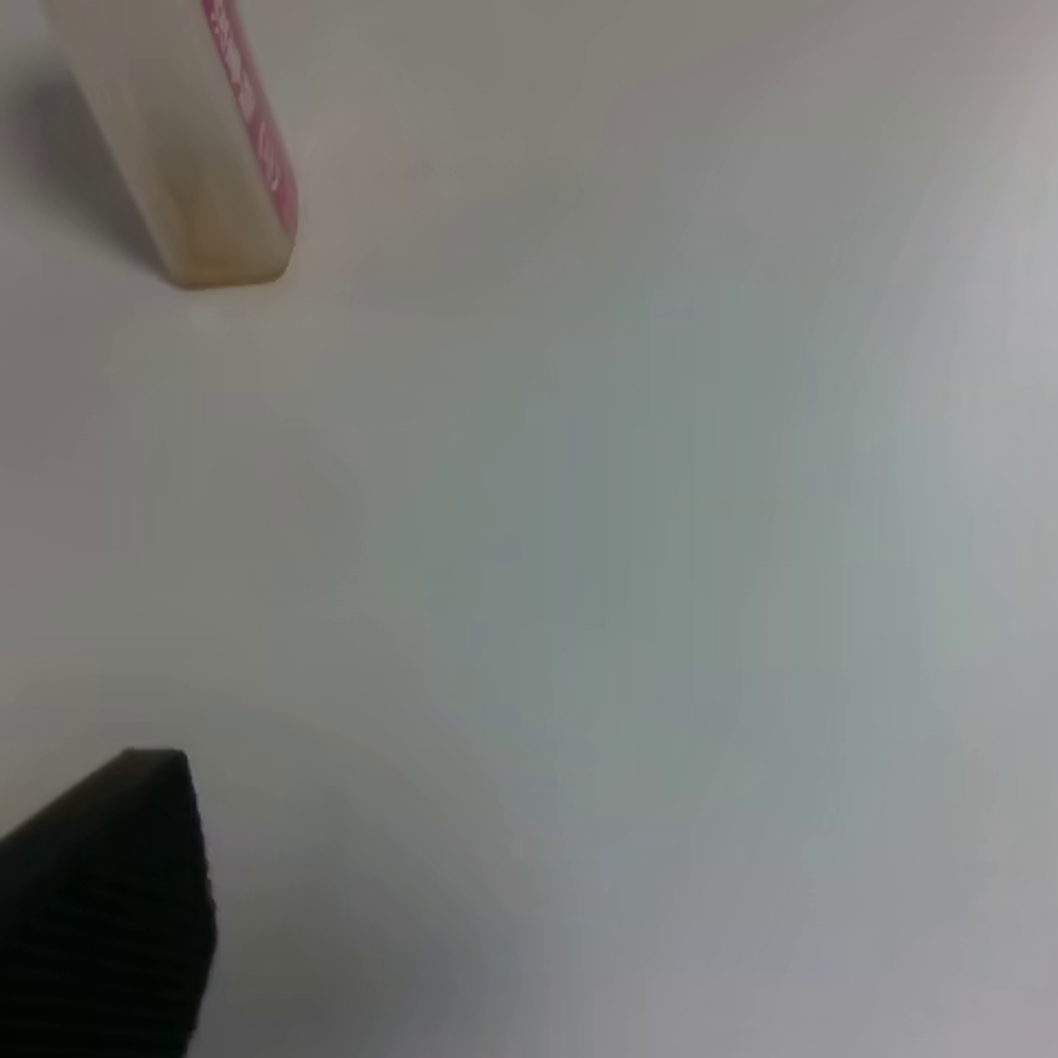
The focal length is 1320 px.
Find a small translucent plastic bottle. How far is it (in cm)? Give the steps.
Location: (166, 71)
Endpoints: (113, 156), (267, 103)
Apparent span = sqrt((267 - 113)^2 + (156 - 103)^2) = 163 px
Real span: about 4.8 cm
Distance = focal length * real span / apparent span = 1320 * 4.8 / 163 = 38.9 cm
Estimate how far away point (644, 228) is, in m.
0.437
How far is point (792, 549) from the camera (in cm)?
37.4
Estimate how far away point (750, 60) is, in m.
0.475
